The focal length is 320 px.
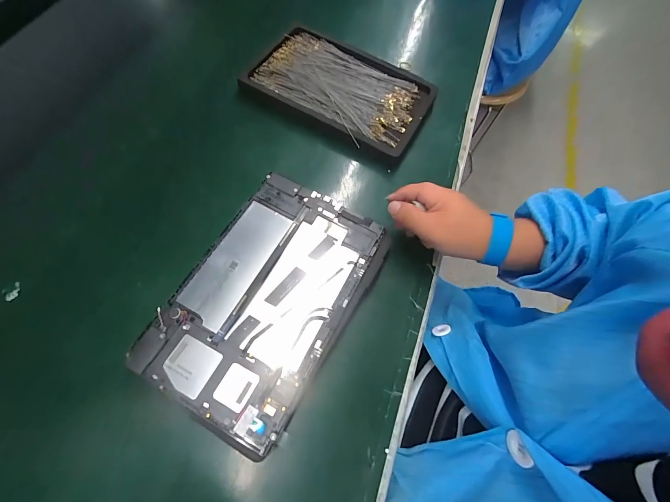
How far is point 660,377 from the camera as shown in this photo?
3.50 inches

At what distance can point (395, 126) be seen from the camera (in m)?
0.430

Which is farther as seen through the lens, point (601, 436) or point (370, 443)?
point (370, 443)

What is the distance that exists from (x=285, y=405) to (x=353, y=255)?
155 millimetres

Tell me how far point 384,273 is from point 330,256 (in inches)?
2.78

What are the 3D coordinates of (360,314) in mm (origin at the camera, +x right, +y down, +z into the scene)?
(28, 68, 340)

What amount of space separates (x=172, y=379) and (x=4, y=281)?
22.5 centimetres

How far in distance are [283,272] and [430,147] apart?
0.268 meters

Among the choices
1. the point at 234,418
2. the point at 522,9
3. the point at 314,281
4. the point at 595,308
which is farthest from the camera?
the point at 522,9

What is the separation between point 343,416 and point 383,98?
39.1cm

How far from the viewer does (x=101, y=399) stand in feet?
0.929

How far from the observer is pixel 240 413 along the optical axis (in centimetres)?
26.6

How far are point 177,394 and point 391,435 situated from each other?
0.632 ft

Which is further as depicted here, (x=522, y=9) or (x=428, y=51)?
(x=522, y=9)

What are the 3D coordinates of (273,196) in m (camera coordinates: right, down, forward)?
(-0.068, -0.060, 0.351)

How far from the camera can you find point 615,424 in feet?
0.524

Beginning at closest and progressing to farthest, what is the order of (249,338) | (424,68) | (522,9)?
1. (249,338)
2. (424,68)
3. (522,9)

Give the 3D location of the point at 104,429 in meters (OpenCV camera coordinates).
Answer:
(-0.197, 0.152, 0.271)

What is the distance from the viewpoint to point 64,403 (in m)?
0.272

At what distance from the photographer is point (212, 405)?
0.268m

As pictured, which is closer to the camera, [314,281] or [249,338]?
[249,338]

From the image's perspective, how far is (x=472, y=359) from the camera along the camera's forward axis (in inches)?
11.21

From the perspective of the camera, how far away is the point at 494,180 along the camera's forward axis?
165.0cm
